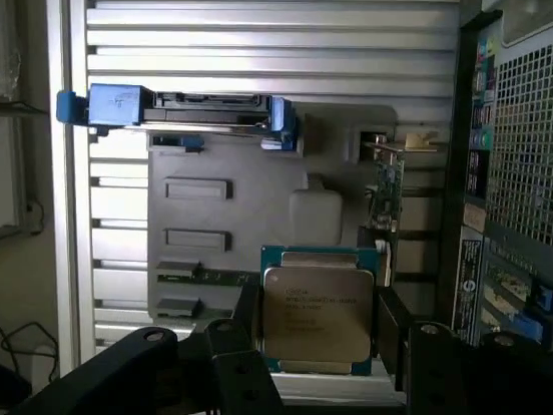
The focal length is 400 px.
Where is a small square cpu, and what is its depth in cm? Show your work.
Position in the image: (319, 289)
Endpoints: (315, 372), (320, 248)
Size in pixels = √((320 - 315)² + (372 - 248)²) = 124 px
Actual size ≈ 4.2 cm
Distance from the camera = focal length · actual size / size in pixels = 400 · 4.2 / 124 = 13.5 cm
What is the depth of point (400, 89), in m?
0.340
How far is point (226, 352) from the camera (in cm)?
8.9
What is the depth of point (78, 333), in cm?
39.1
